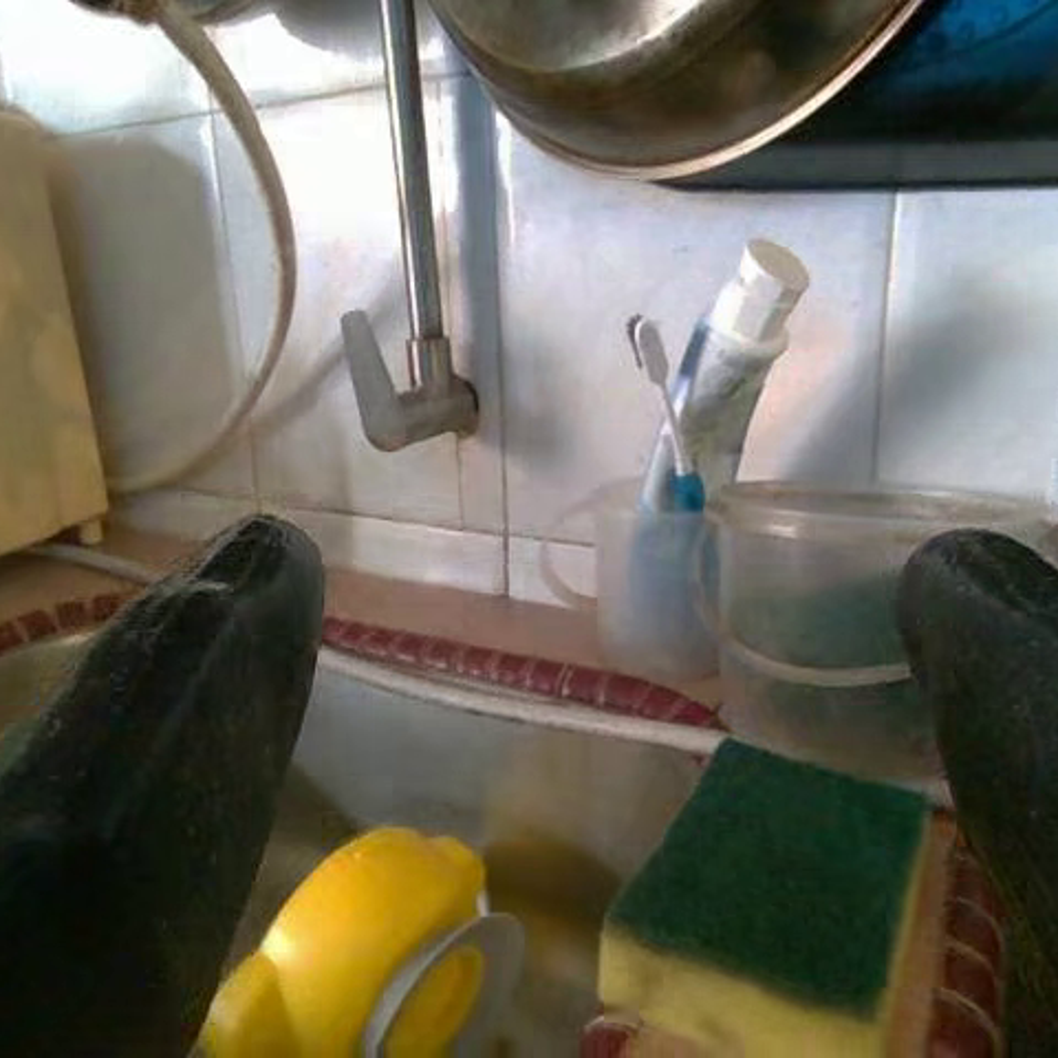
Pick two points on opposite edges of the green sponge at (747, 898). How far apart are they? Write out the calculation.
True size ≈ 6.5 cm
Opposite edges: (639, 875), (903, 933)
Apparent size = √((903 − 639)² + (933 − 875)²) = 270 px
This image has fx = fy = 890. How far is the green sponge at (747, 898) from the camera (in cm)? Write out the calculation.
Distance from the camera = focal length × true size ÷ apparent size = 890 × 6.5 ÷ 270 = 21.4 cm
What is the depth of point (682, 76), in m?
0.315
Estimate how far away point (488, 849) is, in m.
0.428
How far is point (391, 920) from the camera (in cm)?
35.1
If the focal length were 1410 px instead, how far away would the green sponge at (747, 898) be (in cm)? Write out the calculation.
Distance from the camera = focal length × true size ÷ apparent size = 1410 × 6.5 ÷ 270 = 33.9 cm
